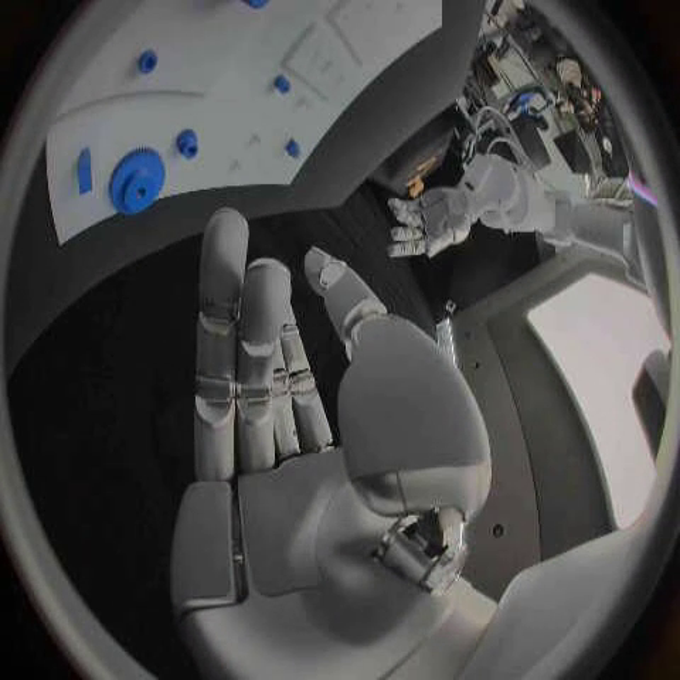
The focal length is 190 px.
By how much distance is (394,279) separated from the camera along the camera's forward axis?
187.1cm

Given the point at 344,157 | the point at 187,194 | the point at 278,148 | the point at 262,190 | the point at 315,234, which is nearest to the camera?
the point at 187,194

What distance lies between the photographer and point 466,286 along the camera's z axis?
238.8cm

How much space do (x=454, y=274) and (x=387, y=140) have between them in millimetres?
2590

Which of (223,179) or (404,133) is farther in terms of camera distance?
(404,133)

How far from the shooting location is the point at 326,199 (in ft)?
1.89

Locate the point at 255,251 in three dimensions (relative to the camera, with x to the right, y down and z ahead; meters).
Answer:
(-0.340, -0.305, 0.752)

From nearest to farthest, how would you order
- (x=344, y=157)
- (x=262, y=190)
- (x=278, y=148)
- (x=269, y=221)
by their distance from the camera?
1. (x=278, y=148)
2. (x=262, y=190)
3. (x=344, y=157)
4. (x=269, y=221)

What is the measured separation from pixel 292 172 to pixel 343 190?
1.186 feet

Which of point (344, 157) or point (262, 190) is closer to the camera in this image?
point (262, 190)

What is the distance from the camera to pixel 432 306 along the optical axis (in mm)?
2834

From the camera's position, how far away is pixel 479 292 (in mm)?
2294

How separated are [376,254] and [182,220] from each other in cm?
168.4

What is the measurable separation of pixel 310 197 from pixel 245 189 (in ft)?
0.88

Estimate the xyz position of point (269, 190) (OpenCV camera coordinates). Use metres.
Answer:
(-0.128, -0.238, 0.324)

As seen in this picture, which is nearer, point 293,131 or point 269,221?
point 293,131

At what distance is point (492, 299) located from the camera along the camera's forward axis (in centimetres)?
213.9

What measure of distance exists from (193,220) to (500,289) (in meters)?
3.23

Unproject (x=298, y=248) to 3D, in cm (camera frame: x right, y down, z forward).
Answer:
(-19.1, -38.7, 96.2)

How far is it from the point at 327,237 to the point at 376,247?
73.1 centimetres

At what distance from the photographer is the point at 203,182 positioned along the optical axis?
0.18 m

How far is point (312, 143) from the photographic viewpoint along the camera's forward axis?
274 mm

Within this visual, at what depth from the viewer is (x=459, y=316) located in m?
2.52
